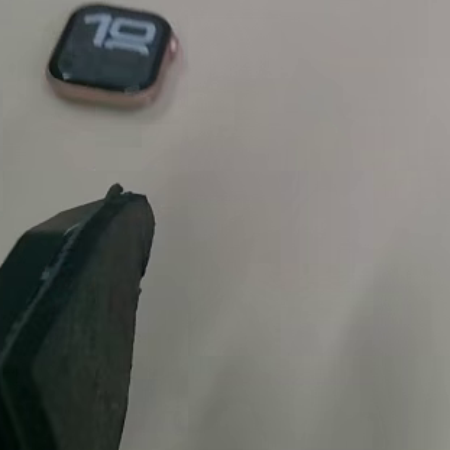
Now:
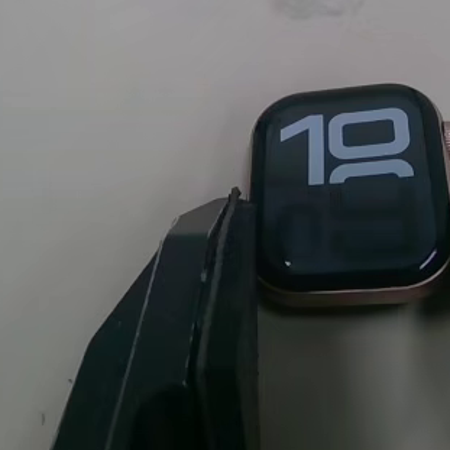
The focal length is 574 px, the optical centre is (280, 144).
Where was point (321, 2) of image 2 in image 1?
out of view
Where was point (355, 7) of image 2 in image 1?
out of view
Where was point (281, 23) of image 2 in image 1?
out of view
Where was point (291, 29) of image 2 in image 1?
out of view
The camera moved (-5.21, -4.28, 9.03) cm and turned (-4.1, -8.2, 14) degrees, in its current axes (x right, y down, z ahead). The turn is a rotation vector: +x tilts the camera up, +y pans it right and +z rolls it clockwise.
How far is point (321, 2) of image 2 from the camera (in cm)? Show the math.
In image 1: out of view, so can't triangulate
Depth by eye ≈ 13.1 cm
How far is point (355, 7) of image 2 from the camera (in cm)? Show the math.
In image 1: out of view, so can't triangulate
Depth by eye ≈ 12.9 cm
